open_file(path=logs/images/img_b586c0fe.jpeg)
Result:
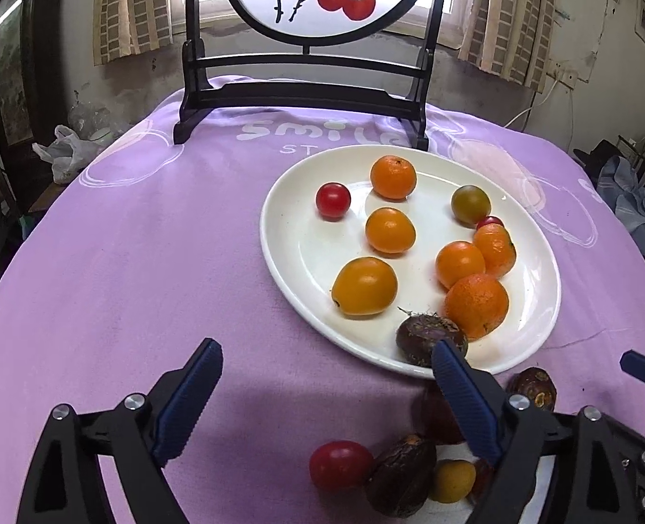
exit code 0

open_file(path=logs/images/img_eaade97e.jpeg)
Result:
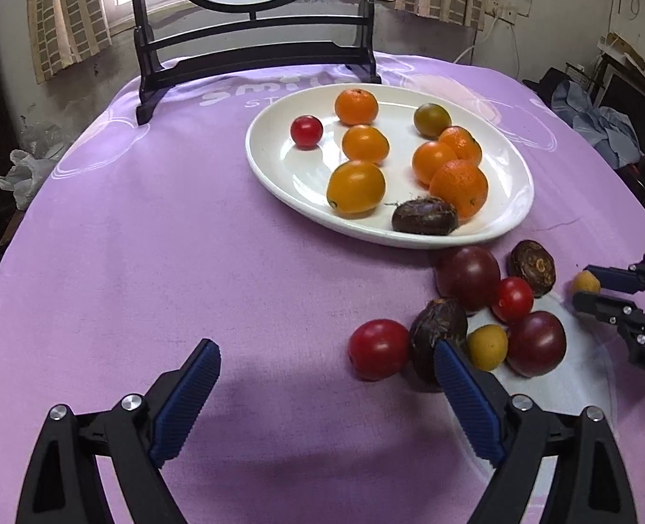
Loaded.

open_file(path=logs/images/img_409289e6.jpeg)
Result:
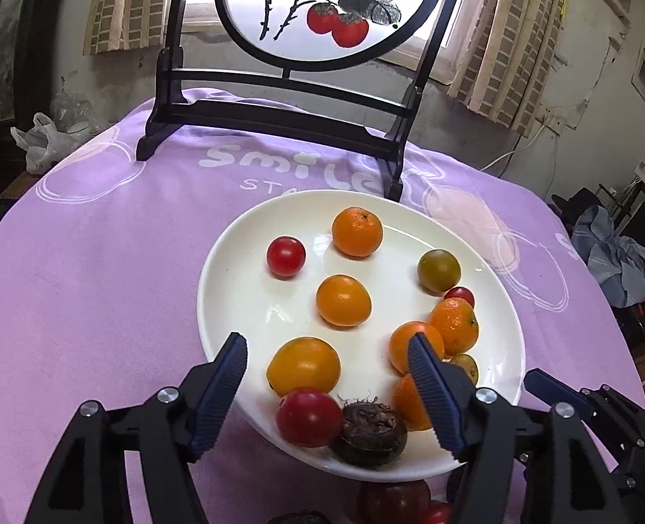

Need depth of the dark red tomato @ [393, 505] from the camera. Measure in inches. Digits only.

4.1

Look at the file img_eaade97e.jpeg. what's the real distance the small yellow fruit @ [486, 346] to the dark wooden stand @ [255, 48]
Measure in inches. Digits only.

18.5

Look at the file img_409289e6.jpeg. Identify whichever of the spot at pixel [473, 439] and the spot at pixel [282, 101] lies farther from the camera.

spot at pixel [282, 101]

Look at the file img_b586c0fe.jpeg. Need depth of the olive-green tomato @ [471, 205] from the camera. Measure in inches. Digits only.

9.5

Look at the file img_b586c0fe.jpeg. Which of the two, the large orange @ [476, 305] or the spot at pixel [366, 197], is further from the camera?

spot at pixel [366, 197]

